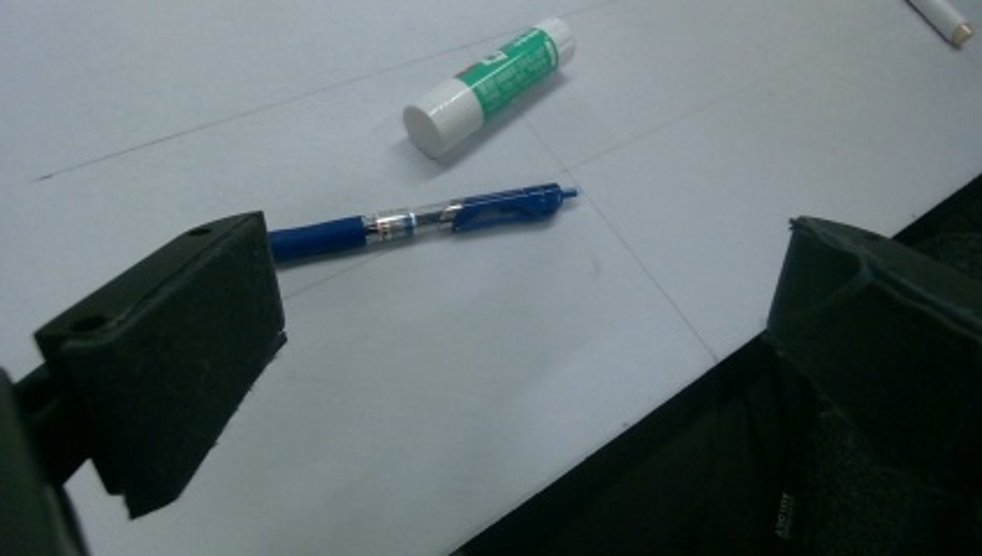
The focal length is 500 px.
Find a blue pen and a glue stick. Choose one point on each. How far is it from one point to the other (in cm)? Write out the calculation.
Blue pen: at (529, 202), depth: about 21.6 cm
Glue stick: at (448, 114), depth: about 21.3 cm
Gap across the image: about 5.1 cm
Depth gap = 21.6 - 21.3 = 0.3 cm
Distance = sqrt(gap across the image^2 + depth gap^2) = sqrt(5.1^2 + 0.3^2) = 5.1 cm
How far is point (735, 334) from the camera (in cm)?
21.1
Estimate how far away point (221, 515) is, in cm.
15.5
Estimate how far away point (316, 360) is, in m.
0.181
